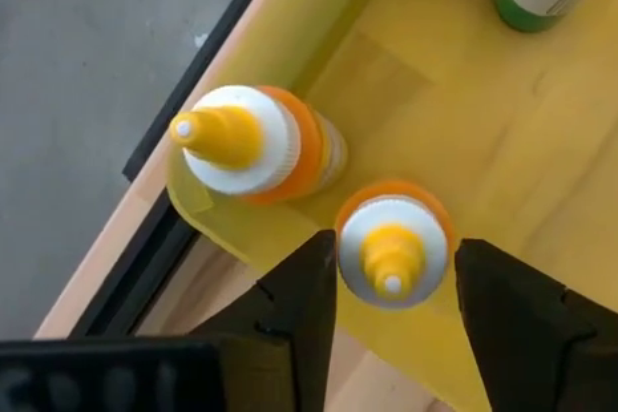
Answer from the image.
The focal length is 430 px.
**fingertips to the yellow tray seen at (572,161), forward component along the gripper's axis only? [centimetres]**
8.8 cm or so.

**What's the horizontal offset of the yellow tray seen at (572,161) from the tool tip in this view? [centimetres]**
8.4 cm right, roughly.

